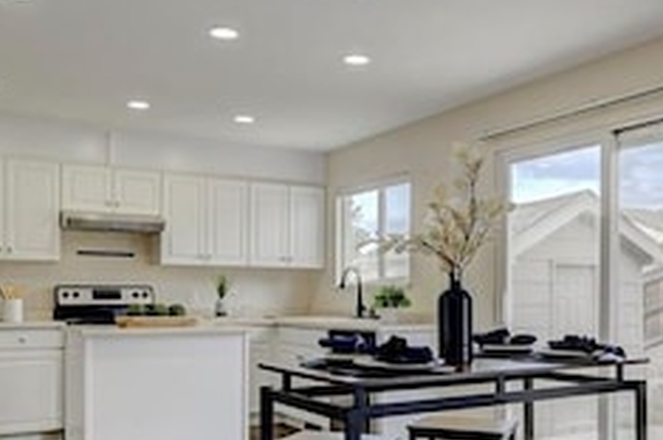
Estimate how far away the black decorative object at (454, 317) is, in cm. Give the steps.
Opposite edges: (455, 276), (455, 368)
Actual size ≈ 32.9 cm
Size in pixels = 368 − 276 = 92 px
Focal length ≈ 760 px
Distance = focal length × actual size ÷ size in pixels = 760 × 32.9 ÷ 92 = 271.8 cm
